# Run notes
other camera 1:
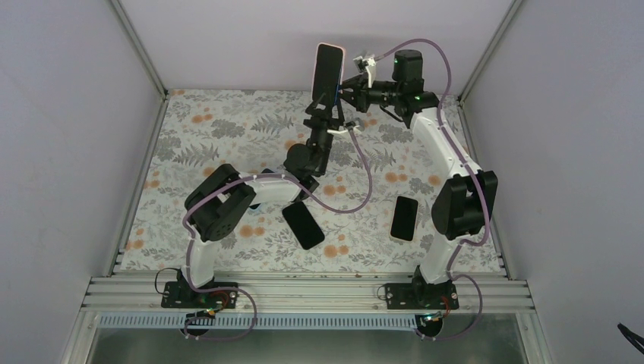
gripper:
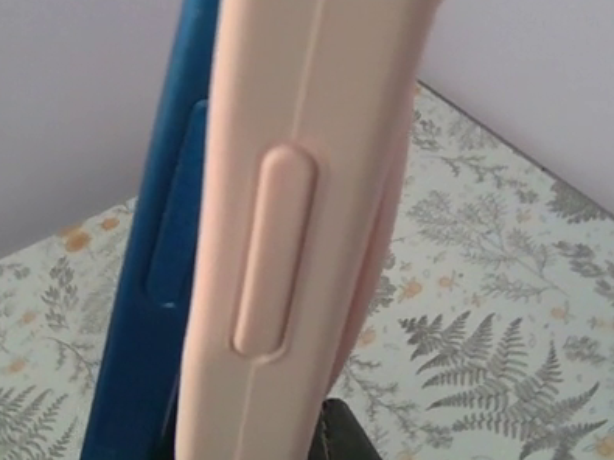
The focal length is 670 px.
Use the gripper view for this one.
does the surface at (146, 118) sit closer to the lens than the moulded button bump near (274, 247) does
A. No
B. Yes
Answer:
A. No
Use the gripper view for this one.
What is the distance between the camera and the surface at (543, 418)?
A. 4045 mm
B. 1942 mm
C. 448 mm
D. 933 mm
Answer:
C. 448 mm
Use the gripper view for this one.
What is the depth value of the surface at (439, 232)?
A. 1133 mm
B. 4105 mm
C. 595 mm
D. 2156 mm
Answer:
C. 595 mm
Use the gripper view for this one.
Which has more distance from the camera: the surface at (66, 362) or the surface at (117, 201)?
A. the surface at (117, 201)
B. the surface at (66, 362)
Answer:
A. the surface at (117, 201)
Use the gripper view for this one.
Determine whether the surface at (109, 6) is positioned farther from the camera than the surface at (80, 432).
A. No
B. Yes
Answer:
B. Yes
